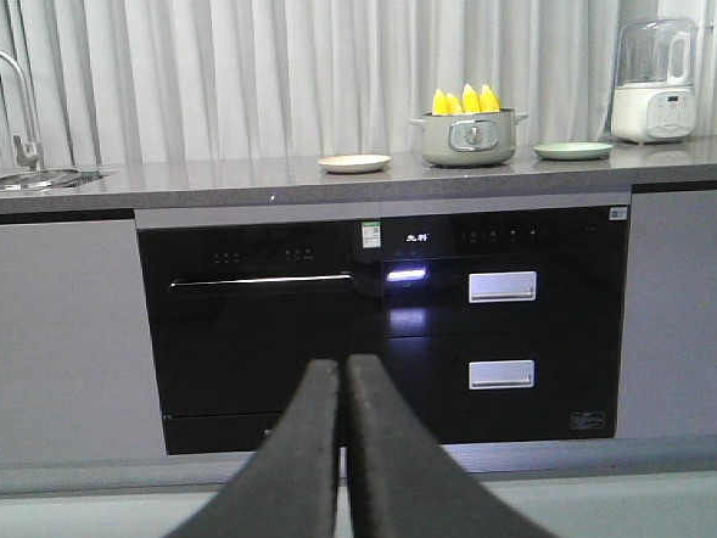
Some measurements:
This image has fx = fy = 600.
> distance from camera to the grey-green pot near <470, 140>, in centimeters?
152.9 centimeters.
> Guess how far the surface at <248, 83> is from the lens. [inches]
74.6 inches.
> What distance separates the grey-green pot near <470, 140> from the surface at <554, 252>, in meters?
0.350 meters.
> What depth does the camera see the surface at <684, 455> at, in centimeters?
160.5 centimeters.
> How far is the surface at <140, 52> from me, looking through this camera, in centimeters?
186.6 centimeters.
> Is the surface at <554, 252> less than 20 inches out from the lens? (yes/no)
No.
